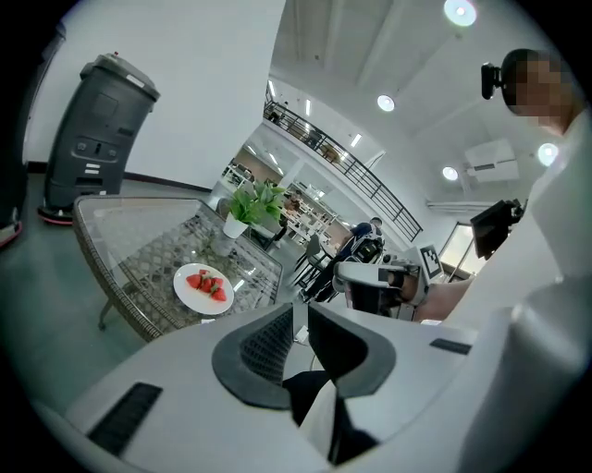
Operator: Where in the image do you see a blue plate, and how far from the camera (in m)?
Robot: not in frame
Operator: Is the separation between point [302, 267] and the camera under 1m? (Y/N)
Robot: N
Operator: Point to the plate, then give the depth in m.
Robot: [203, 285], 0.29m
